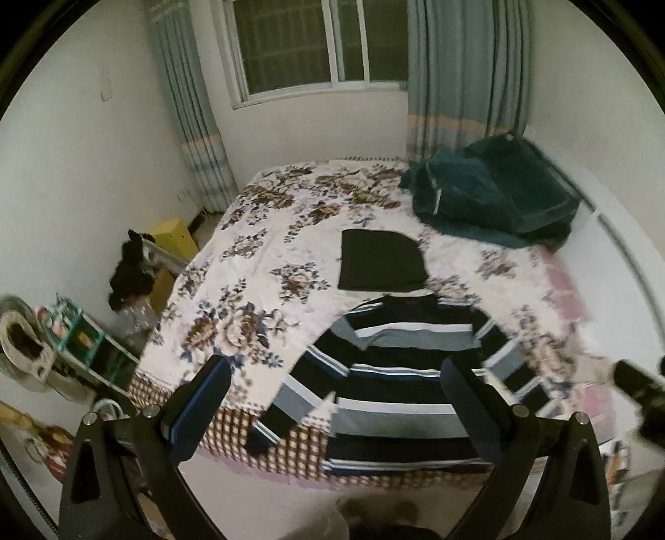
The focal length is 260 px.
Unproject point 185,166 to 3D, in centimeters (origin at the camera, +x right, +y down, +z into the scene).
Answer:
(-137.7, -104.7, 188.4)

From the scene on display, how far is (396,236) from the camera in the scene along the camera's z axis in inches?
36.67

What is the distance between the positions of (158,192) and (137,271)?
78.3 cm

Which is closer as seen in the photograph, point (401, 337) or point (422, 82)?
point (401, 337)

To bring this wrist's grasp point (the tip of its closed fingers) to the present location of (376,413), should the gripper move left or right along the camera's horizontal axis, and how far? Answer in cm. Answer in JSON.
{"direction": "right", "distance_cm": 11.1}

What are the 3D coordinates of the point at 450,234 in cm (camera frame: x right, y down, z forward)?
(50.3, -19.8, 102.1)

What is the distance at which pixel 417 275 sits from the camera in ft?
2.750

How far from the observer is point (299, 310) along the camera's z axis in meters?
0.856

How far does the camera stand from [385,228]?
1086 mm

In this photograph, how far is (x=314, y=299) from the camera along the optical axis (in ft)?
2.889

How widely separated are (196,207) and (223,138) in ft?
2.414

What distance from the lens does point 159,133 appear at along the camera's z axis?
4.825 feet

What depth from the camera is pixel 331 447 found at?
0.557 meters

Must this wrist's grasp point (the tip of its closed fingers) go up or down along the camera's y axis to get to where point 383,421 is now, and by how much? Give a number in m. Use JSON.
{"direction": "down", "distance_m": 0.340}

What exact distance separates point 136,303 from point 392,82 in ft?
7.509

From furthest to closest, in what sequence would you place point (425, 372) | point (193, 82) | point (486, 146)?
point (193, 82), point (486, 146), point (425, 372)

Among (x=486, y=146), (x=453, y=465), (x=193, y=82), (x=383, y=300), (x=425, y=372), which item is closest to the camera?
(x=453, y=465)

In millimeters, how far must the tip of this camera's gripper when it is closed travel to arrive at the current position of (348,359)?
624

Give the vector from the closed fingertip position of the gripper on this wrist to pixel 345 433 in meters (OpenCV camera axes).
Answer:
(0.027, 0.367, 0.450)

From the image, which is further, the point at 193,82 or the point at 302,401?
the point at 193,82

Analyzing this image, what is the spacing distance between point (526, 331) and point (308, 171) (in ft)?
4.844

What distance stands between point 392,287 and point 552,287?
739mm

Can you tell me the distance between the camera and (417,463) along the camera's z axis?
50.2 cm

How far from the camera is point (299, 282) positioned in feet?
3.082

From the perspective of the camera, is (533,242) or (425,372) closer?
(425,372)

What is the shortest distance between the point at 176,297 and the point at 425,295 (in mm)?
1014

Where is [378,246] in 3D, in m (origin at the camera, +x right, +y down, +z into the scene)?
(0.158, -0.121, 0.915)
